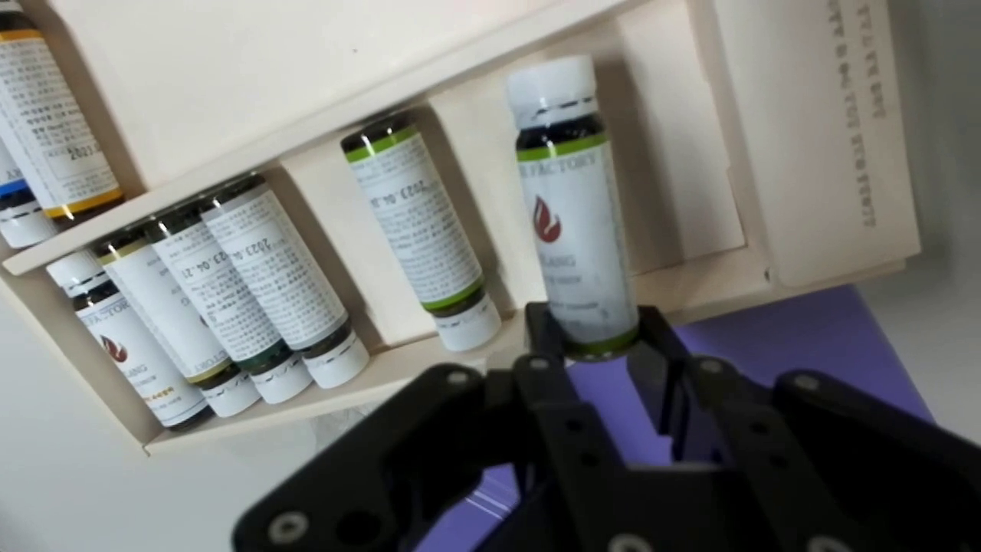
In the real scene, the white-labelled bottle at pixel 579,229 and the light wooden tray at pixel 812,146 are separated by 2.4 in, point to point.
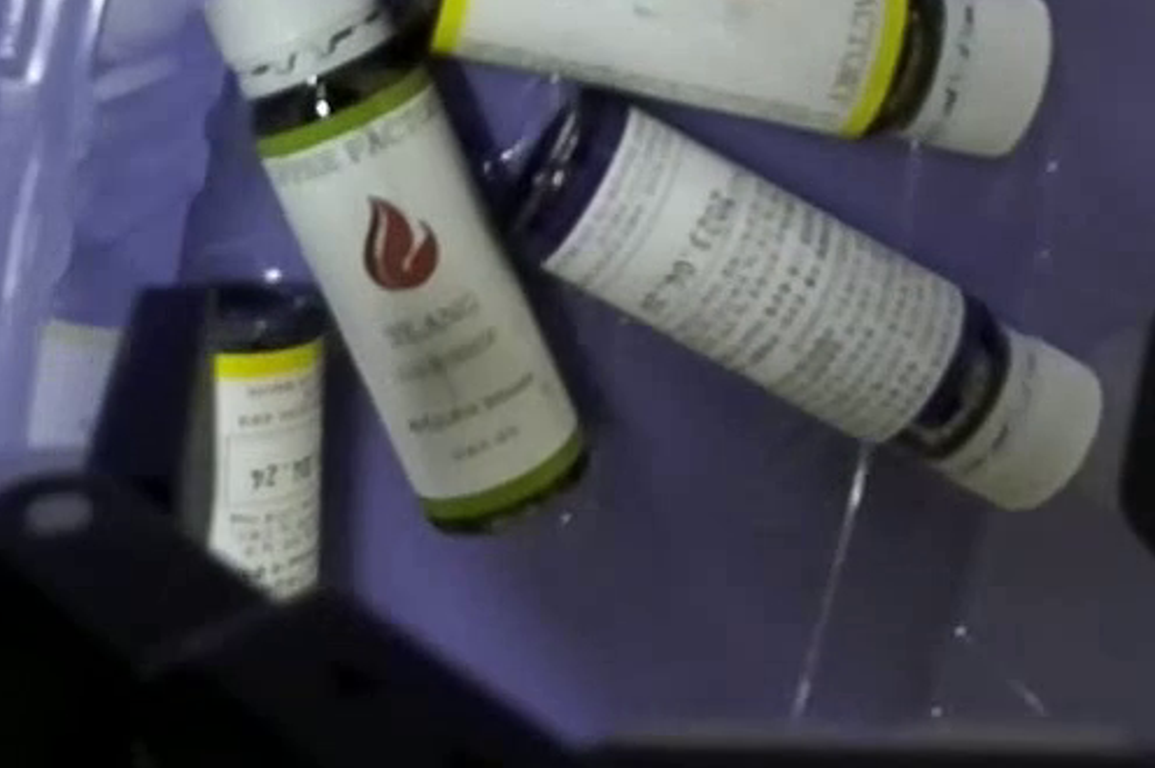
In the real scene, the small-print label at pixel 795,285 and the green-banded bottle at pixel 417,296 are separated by 1.9 in, point to point.
